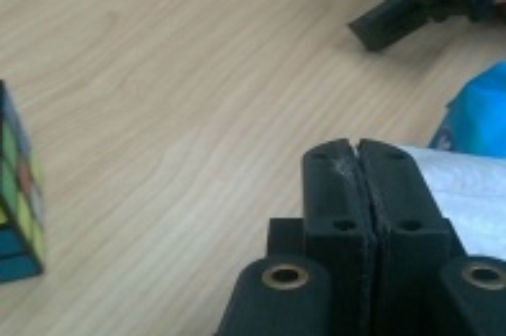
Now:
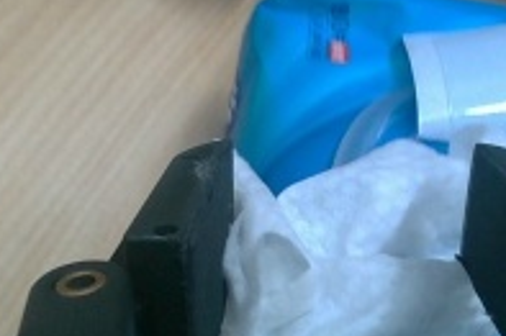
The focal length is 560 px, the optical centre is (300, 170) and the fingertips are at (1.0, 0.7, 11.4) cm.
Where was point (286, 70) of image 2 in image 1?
[496, 133]
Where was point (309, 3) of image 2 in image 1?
out of view
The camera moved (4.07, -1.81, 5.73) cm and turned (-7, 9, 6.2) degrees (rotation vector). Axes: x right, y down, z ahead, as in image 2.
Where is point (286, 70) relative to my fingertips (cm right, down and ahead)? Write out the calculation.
In image 1: (496, 133)
Lens distortion: small
Without the rotation = (496, 133) rotated by (7, -9, -6.2) degrees = (396, 50)
Disparity in x = 396 - 286 = 110 px
Pixels from centre = 396 - 300 = 96 px
Depth = (focal length · move right - pixels from centre · move ahead) / disparity = (560 · 4.07 - 96 · 5.73) / 110 = (2279.2 - 550.08) / 110 = 1729.12 / 110 = 15.7 cm
Right of the camera = (x - centre x) · depth / focal length = (286 - 300) · 15.7 / 560 = -0.4 cm
Down from the camera = (y - centre y) · depth / focal length = (70 - 170) · 15.7 / 560 = -2.8 cm
Offset = (right, down, depth) - fingertips = (-0.4, -2.8, 15.7) - (1.0, 0.7, 11.4) = (-1.4, -3.5, 4.3) cm
Is that point where the fingertips would close? no
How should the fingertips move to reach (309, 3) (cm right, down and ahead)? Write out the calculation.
In image 1: out of view, so can't triangulate
Estimated depth ≈ 16.8 cm
Right of the camera = (x - centre x) · depth / focal length = (309 - 300) · 16.8 / 560 = 0.3 cm
Down from the camera = (y - centre y) · depth / focal length = (3 - 170) · 16.8 / 560 = -5.0 cm
Offset = (right, down, depth) - fingertips = (0.3, -5.0, 16.8) - (1.0, 0.7, 11.4) = (-0.7, -5.7, 5.4) cm
Is that point where the fingertips would close? no
